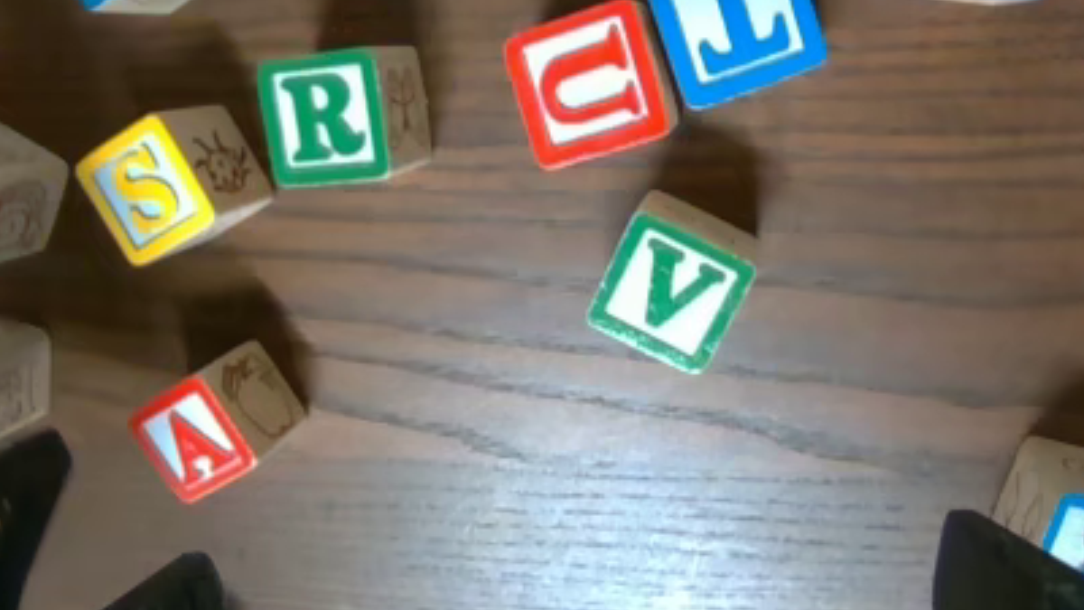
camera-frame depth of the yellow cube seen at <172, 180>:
0.22 m
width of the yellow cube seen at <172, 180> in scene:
0.04 m
